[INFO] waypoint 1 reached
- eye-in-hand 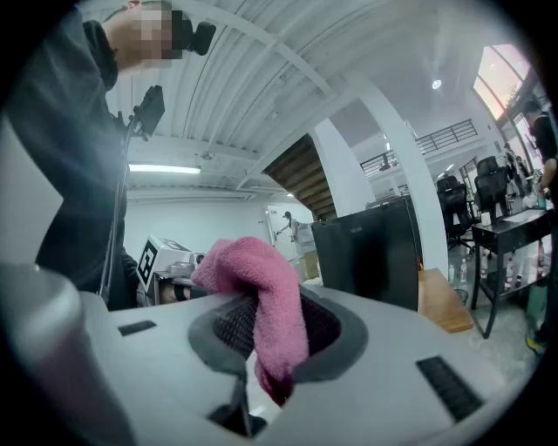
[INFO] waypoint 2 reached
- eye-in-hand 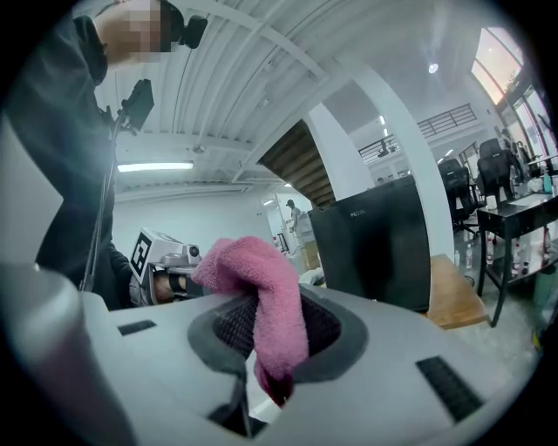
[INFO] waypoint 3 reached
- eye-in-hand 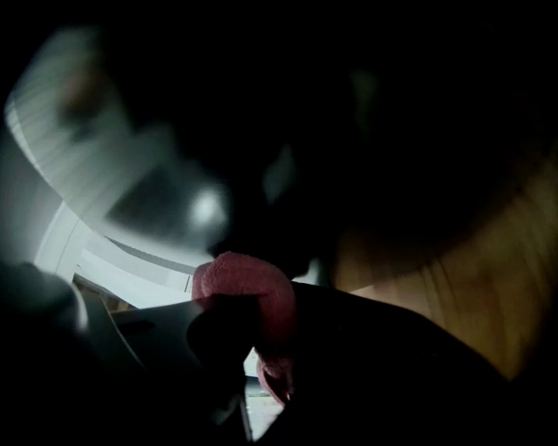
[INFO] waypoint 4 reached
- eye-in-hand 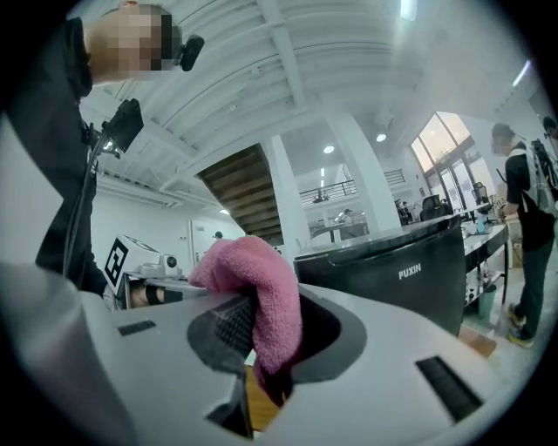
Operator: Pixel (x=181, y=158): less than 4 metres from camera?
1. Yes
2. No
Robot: 1
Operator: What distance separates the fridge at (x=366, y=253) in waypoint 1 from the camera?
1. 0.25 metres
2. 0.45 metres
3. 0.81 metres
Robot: 2
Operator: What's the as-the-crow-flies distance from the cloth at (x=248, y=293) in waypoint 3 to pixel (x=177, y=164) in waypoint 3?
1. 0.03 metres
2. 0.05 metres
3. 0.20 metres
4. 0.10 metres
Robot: 4
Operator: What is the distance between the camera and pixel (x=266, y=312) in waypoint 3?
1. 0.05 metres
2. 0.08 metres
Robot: 2
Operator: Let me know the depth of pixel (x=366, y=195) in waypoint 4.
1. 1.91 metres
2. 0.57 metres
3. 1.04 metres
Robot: 3
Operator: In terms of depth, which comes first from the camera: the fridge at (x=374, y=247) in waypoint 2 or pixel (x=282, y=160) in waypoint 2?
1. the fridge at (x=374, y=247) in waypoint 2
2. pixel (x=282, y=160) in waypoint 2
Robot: 1
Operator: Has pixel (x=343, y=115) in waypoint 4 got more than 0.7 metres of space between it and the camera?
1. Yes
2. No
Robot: 1
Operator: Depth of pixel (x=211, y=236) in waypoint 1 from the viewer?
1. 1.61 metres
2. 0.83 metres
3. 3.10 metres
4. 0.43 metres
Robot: 3
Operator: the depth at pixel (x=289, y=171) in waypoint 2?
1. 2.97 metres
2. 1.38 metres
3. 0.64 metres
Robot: 1
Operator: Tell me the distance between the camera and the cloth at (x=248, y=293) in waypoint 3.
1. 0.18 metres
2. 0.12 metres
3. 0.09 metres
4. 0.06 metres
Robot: 3
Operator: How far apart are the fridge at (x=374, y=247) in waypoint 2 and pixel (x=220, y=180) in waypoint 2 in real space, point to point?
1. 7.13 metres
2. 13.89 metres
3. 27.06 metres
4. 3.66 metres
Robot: 4
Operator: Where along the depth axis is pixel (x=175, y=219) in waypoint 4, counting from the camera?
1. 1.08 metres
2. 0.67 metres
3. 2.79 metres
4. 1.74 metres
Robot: 3
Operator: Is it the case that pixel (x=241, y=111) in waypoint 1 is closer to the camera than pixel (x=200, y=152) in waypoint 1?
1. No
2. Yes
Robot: 2
